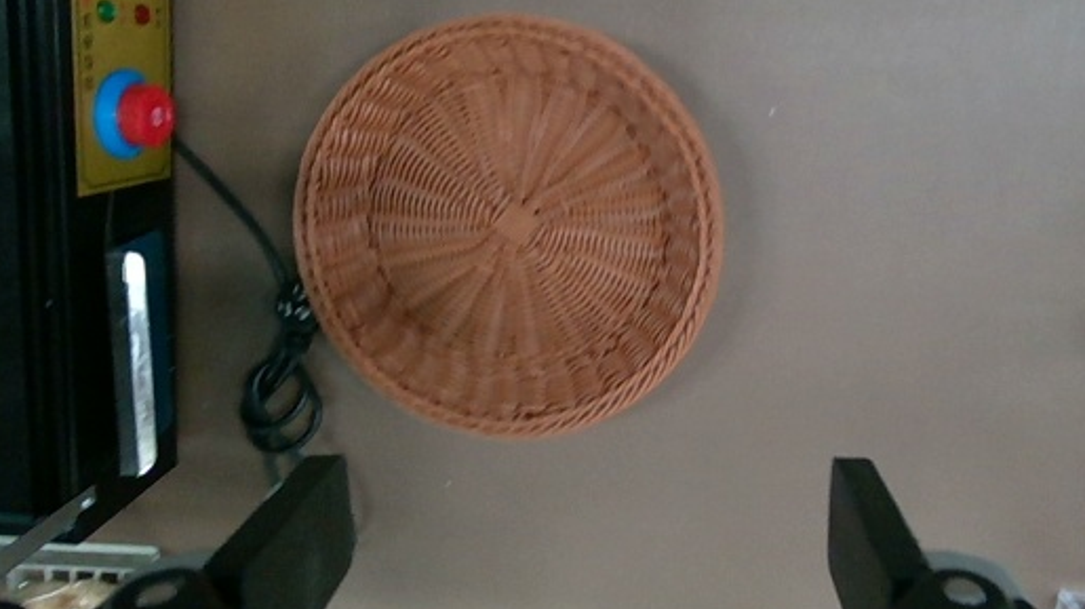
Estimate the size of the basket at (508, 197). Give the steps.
Real span ~ 28.8 cm
Edge pixels: (296, 225), (721, 225)
Span in pixels = 721 - 296 = 425 px
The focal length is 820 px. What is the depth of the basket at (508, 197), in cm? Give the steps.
Depth = focal length * real span / span in pixels = 820 * 28.8 / 425 = 55.6 cm
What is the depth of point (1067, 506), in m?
0.64
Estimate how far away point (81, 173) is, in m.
0.49
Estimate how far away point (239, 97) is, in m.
0.59
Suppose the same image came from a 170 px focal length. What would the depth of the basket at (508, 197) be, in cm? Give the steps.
Depth = focal length * real span / span in pixels = 170 * 28.8 / 425 = 11.5 cm
